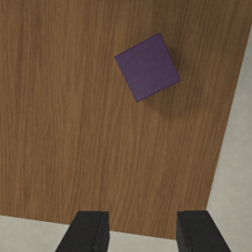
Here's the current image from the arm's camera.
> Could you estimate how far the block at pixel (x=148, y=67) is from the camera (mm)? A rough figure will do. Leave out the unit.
264
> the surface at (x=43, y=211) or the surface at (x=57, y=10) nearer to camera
surface at (x=57, y=10)
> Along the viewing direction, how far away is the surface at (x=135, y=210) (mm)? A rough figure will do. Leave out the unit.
354
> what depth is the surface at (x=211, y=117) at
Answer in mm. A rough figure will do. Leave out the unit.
318
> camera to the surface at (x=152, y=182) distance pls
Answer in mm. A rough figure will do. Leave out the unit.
343
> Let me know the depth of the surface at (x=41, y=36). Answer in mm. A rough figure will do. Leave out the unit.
320
